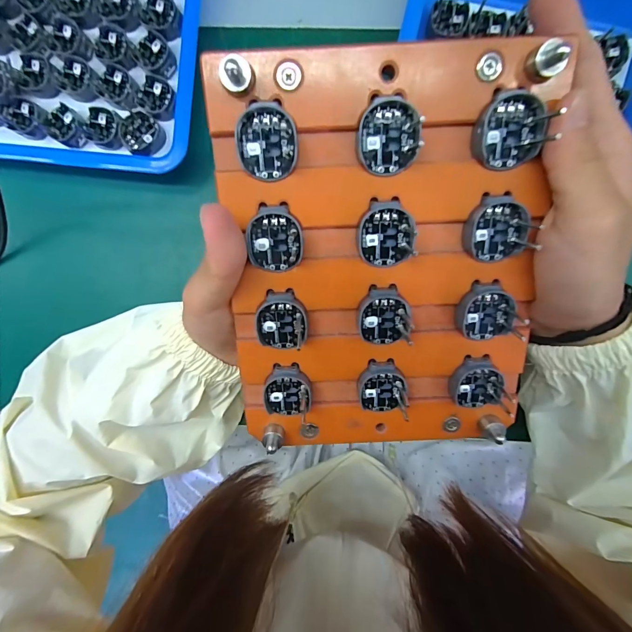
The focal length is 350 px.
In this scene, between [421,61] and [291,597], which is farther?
[291,597]

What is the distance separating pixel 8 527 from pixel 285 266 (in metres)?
0.239

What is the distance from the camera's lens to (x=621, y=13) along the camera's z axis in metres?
0.241

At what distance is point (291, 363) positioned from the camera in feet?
0.606

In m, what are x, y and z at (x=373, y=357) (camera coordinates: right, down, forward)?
(0.030, 0.022, 0.184)

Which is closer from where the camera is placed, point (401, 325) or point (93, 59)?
point (401, 325)

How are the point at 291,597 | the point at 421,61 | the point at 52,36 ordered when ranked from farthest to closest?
1. the point at 52,36
2. the point at 291,597
3. the point at 421,61

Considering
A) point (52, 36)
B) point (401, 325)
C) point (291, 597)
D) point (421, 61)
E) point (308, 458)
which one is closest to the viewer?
point (421, 61)

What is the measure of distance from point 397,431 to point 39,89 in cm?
34.1

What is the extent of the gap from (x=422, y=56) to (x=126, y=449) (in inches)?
10.45

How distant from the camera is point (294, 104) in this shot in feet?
0.473

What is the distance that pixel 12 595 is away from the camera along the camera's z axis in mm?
192

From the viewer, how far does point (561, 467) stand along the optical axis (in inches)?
8.97

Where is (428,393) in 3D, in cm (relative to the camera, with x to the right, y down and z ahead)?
(6.3, 4.3, 19.4)

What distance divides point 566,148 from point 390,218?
0.071 meters

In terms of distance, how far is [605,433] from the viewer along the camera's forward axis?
0.636ft

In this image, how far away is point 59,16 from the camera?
0.813ft

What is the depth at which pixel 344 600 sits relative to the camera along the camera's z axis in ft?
0.773

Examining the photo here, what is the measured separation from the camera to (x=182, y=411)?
0.728ft

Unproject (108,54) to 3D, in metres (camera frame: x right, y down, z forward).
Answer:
(-0.148, -0.187, 0.249)

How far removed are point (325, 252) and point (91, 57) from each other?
241 millimetres

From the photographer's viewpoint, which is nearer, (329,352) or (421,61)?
(421,61)

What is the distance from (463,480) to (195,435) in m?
0.330
